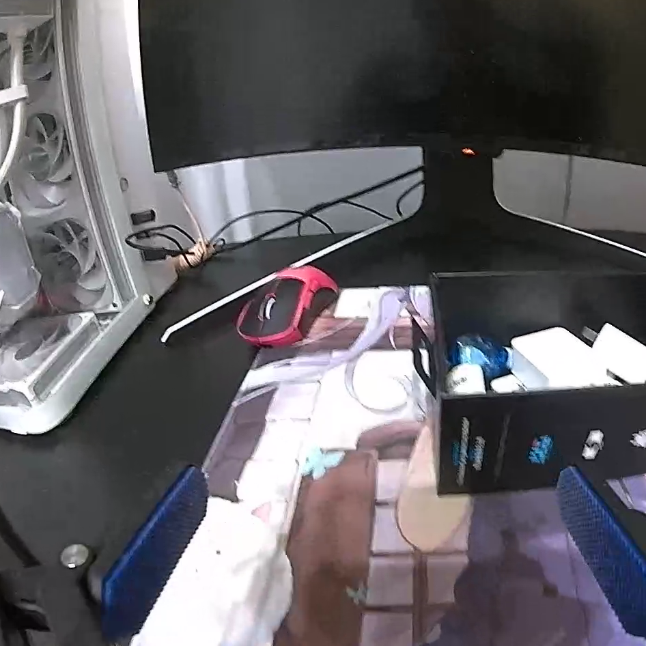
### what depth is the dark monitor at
10.3 inches

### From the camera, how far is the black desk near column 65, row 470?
9.2 inches

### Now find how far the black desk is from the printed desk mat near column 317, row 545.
8.0 inches

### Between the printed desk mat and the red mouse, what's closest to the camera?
The printed desk mat

